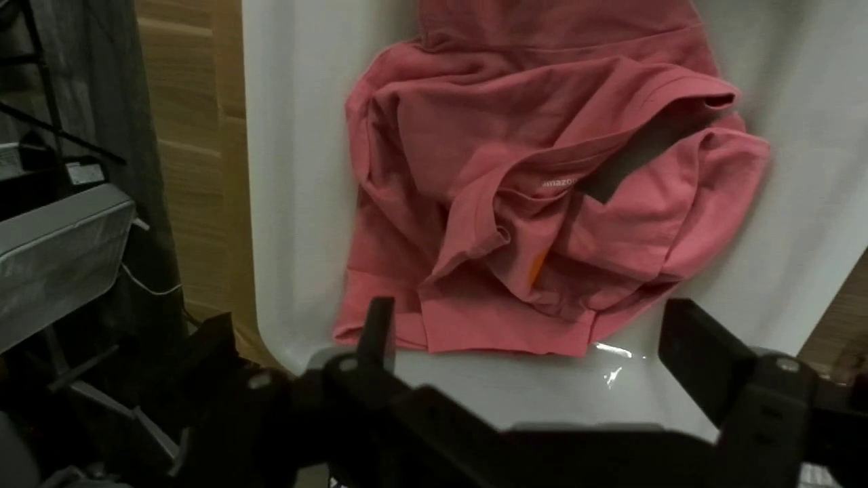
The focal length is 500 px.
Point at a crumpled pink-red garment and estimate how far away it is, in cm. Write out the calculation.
Pixel: (474, 135)
Edges: (353, 170), (760, 182)
Size in the image = sqrt((760 - 353)^2 + (182 - 170)^2) = 407 px
Physical size ≈ 22.4 cm
Depth = focal length * physical size / size in the image = 500 * 22.4 / 407 = 27.5 cm
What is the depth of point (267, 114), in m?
0.249
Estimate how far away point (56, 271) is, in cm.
172.4
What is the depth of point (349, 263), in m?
0.372
